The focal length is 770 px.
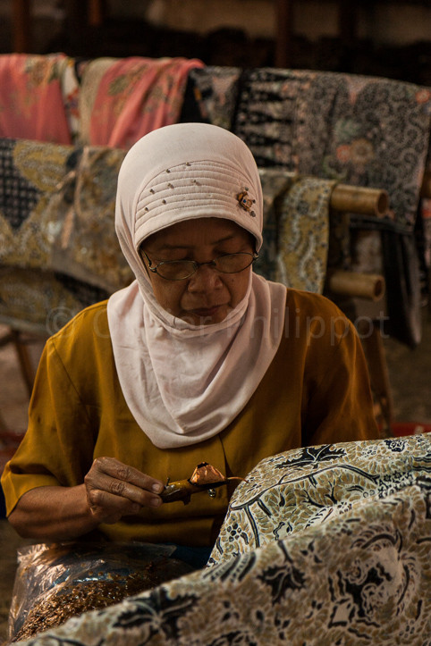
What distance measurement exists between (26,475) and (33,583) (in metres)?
0.18

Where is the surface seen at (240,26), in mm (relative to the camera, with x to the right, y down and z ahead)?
(142, -1652, 4293)

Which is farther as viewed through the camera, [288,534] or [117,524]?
[117,524]

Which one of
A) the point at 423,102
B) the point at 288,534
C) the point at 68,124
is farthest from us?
the point at 68,124

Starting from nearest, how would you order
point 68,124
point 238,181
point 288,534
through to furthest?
point 288,534, point 238,181, point 68,124

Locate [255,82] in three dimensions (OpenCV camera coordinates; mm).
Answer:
(129, -779, 2500)

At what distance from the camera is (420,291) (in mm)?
2547

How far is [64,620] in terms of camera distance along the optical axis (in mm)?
1039

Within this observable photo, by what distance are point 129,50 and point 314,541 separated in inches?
148

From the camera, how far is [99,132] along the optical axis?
271 cm

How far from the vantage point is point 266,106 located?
2502 mm

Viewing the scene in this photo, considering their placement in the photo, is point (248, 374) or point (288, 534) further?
point (248, 374)

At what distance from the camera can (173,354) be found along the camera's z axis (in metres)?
1.33

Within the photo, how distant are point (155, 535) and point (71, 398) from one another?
0.28 m

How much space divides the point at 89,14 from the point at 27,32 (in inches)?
29.7

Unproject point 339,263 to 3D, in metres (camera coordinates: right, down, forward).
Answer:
(0.33, -0.16, 2.08)

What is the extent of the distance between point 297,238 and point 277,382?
0.75 metres

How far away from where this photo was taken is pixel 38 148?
2.42m

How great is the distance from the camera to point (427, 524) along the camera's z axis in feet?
2.56

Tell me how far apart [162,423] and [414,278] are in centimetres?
140

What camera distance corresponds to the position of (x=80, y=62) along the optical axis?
9.07 feet

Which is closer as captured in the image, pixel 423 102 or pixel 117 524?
pixel 117 524

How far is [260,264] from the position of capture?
81.6 inches
